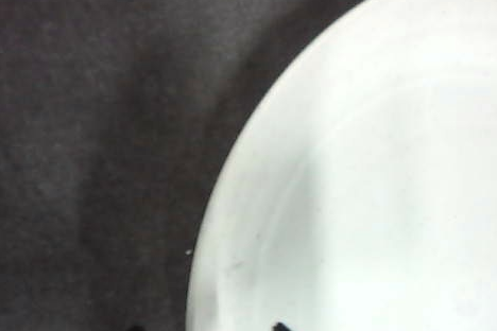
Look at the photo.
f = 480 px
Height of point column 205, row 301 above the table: 1.9 centimeters
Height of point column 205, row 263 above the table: 2.1 centimeters
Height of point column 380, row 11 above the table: 2.4 centimeters
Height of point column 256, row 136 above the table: 2.4 centimeters
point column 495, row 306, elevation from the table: 0.0 centimeters
